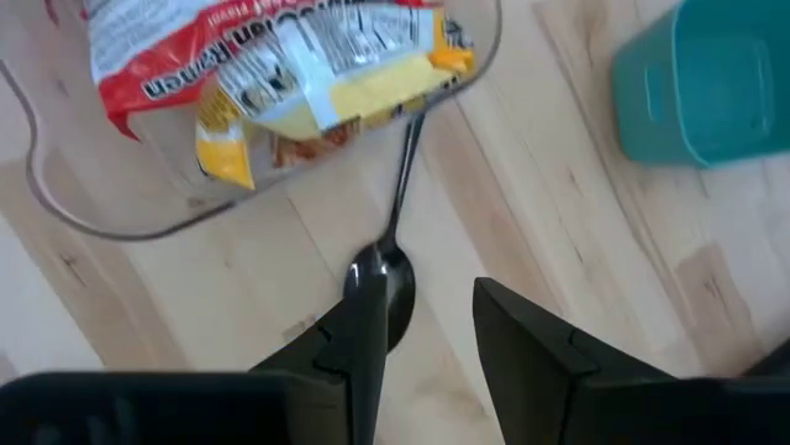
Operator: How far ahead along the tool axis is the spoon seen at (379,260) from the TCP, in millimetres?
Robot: The spoon seen at (379,260) is 124 mm ahead.
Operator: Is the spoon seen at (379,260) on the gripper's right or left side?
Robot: Left for the spoon seen at (379,260).
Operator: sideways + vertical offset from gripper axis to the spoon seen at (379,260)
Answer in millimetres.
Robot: Move the gripper 20 mm to the left and 50 mm down.
